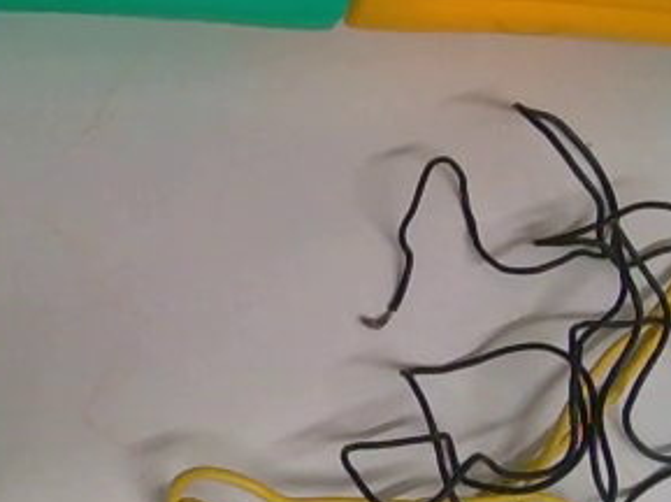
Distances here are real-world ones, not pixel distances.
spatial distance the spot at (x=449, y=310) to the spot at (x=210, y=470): 73 mm
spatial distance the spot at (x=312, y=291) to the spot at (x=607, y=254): 81 mm
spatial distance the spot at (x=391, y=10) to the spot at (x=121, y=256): 78 mm
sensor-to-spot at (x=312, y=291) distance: 214 mm
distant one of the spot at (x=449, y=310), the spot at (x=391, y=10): The spot at (x=449, y=310)
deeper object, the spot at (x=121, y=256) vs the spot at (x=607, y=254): The spot at (x=607, y=254)
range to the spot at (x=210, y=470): 189 mm
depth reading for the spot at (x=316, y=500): 201 mm
